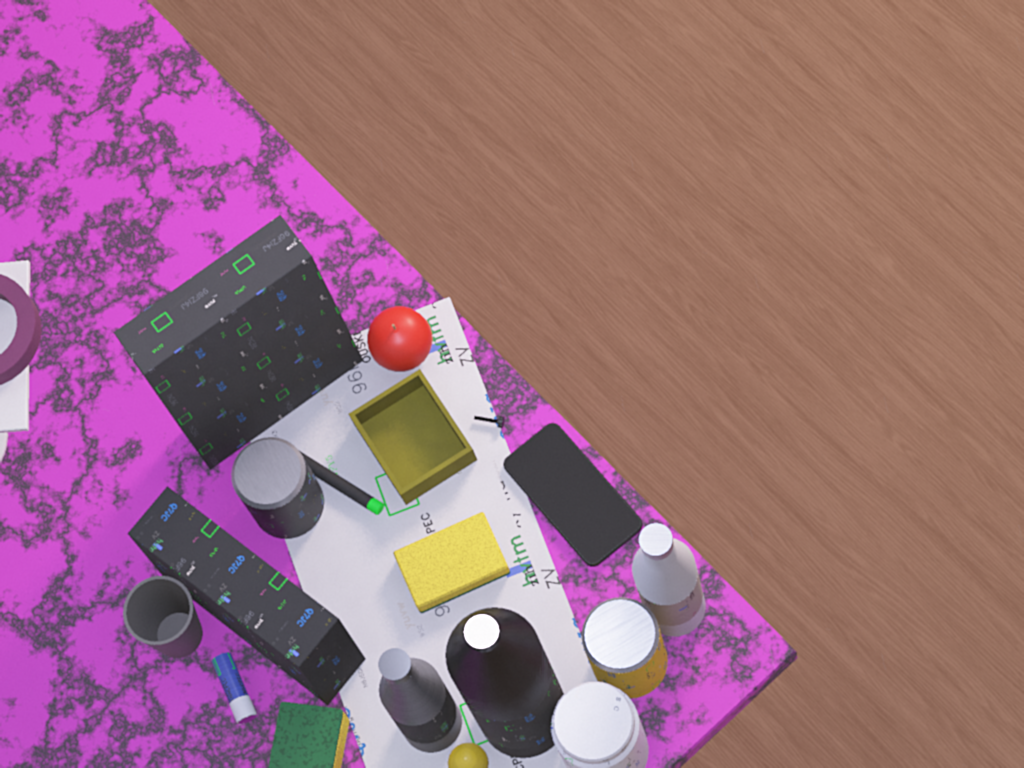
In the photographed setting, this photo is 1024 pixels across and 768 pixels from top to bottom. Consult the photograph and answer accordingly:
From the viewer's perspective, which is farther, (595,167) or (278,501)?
(595,167)

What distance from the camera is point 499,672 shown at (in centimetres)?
278.9

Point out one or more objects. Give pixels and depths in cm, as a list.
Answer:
- bottle (418,701): 289.6 cm
- battery (234,688): 307.0 cm

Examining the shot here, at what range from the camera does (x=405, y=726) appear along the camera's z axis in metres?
2.945

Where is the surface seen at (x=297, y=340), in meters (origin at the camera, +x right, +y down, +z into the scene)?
(-0.210, -0.043, 3.051)

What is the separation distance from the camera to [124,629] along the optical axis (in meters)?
3.127

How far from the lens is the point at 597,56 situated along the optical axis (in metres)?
4.253

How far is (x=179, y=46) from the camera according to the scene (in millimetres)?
3339

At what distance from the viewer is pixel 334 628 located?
294.8 centimetres

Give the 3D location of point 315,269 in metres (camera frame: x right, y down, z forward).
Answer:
(-0.186, -0.108, 2.949)

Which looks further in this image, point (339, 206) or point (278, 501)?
point (339, 206)

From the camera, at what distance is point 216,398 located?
9.980 feet

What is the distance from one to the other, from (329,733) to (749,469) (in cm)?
114.0

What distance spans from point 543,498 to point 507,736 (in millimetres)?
275

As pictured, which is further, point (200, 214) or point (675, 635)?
point (200, 214)

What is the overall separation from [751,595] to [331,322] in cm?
107.8

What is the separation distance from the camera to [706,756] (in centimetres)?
391.0

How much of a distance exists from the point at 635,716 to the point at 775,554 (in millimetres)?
1098
